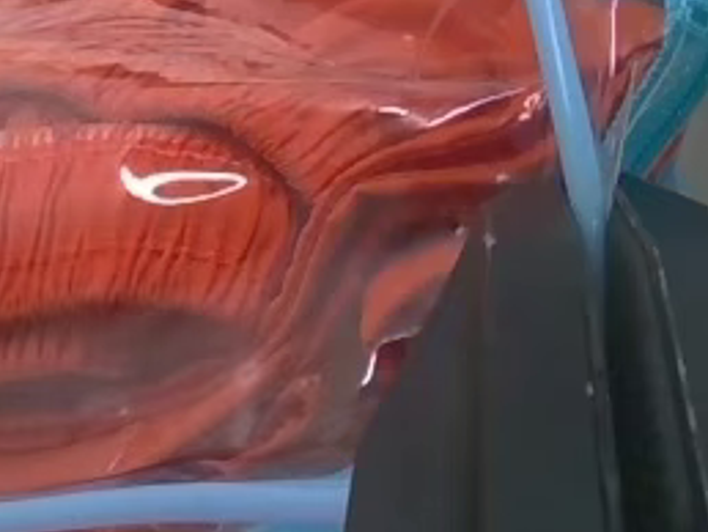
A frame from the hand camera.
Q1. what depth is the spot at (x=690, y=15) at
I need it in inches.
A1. 3.9in

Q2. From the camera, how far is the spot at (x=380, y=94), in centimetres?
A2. 11.8cm

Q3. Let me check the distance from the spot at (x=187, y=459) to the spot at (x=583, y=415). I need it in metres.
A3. 0.065m

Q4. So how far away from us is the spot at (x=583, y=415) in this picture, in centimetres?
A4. 6.4cm

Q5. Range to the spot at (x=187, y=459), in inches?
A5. 4.7in

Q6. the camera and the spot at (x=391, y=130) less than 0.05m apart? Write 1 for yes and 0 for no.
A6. 0

